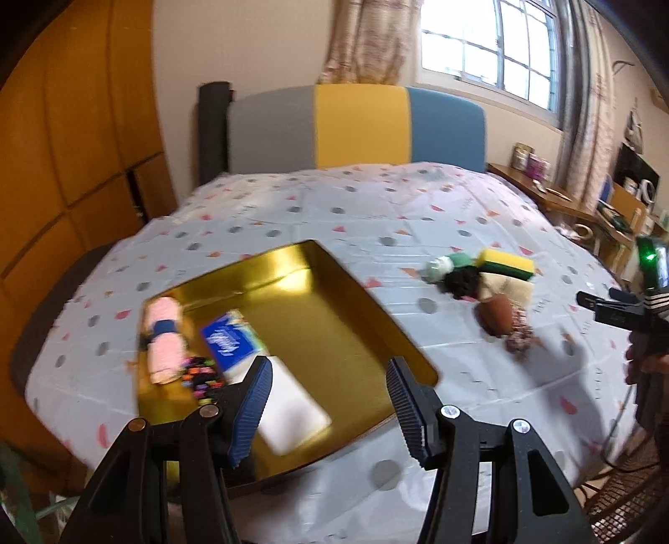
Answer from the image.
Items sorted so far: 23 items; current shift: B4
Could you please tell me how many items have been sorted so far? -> So far, 23 items have been sorted.
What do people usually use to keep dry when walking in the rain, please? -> An umbrella or a raincoat
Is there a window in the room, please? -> Yes, there is a window in the room.
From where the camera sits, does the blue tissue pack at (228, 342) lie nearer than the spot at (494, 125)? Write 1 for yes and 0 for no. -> 1
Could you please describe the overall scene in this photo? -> The photo shows a bedroom with a large bed, a window with patterned curtains and wooden panels on the left. A shiny tray with a few items in it rests on the bed, and a small pile of other objects lies nearby. Dark gripper jaws reach in from the bottom, and another handheld device is visible at the right edge.
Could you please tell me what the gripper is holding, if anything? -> Nothing; the jaws are empty.
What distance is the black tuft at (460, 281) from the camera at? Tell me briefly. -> Somewhere near 34.1 centimeters.
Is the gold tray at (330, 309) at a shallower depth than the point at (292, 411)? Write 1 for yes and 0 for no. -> 0
